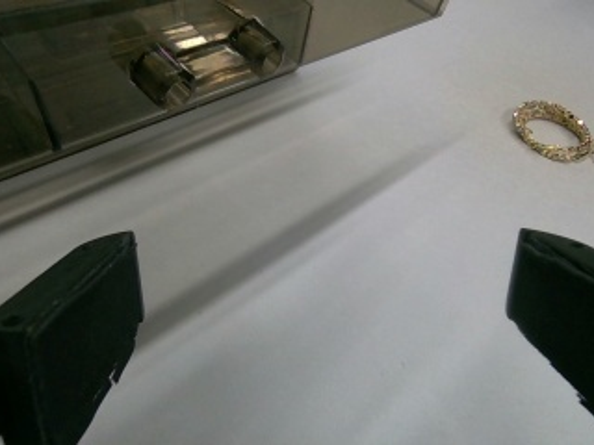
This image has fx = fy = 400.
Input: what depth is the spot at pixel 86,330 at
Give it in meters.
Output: 0.07 m
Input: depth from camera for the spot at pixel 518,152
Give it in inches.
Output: 9 in
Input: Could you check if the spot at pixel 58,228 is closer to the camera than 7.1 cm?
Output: no
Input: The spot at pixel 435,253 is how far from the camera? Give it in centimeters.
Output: 17 cm
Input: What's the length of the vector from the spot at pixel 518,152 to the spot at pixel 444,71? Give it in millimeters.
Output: 80 mm
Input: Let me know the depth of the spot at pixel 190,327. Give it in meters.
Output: 0.14 m
